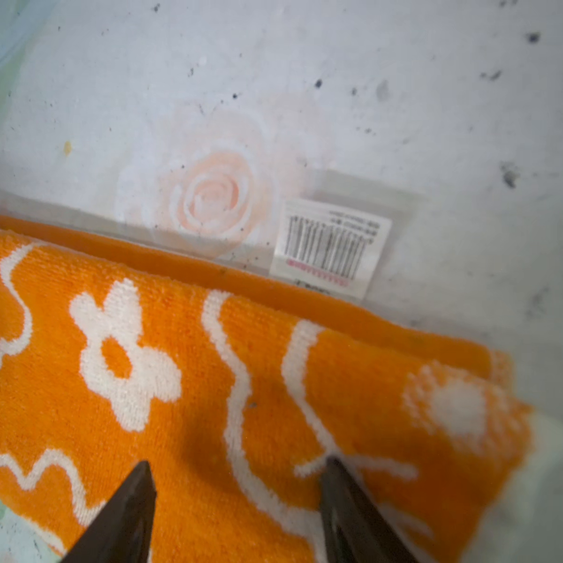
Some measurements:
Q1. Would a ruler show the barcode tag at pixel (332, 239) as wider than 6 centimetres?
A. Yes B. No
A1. B

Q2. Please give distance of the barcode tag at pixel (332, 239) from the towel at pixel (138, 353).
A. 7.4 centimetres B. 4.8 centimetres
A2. A

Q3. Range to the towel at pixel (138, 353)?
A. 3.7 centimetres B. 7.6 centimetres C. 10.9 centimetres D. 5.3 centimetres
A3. C

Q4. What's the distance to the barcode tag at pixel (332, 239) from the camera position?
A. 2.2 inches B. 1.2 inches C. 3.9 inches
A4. C

